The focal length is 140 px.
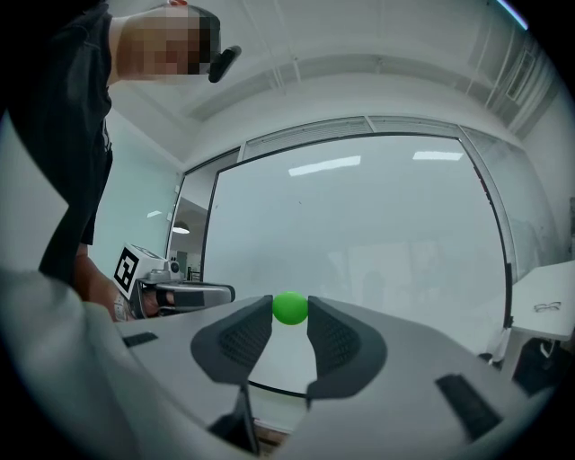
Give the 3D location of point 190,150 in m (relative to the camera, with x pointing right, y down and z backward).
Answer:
(-1.382, -1.110, -1.500)

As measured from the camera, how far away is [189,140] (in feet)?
5.192

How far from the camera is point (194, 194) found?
172.7 centimetres

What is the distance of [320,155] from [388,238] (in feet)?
1.208

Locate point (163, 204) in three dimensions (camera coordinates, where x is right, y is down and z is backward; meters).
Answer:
(-1.380, -0.276, -1.167)

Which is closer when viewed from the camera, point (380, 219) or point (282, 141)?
point (380, 219)

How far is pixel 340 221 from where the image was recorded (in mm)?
389

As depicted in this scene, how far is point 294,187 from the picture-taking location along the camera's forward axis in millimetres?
463

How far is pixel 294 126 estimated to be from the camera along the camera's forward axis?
3.344ft

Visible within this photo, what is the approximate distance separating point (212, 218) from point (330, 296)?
548 millimetres

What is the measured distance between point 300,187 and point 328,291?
344 mm

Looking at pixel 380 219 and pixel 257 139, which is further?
pixel 257 139

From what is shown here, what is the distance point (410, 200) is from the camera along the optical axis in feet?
1.097

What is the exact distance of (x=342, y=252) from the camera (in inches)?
14.43

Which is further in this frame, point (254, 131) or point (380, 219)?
point (254, 131)

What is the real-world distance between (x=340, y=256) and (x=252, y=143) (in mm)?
1286

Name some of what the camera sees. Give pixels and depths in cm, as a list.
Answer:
- whiteboard (359,234): 36.3 cm
- green magnet (289,308): 9.4 cm

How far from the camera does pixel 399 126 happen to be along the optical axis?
77.6 centimetres
